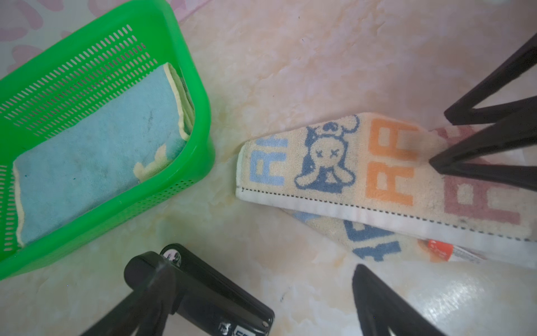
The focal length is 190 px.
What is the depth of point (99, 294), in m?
0.246
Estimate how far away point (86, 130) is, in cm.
26.2
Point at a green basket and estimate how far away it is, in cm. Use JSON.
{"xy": [98, 62], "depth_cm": 28.4}
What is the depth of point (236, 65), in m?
0.308
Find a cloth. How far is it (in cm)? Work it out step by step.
Position in the image: (349, 168)
Endpoints: (383, 229), (408, 123)
Size in pixels = √((408 − 383)² + (229 − 123)²) = 109 px
Physical size ≈ 10.0 cm
Distance from the camera = focal length × physical size ÷ size in pixels = 190 × 10.0 ÷ 109 = 17.4 cm
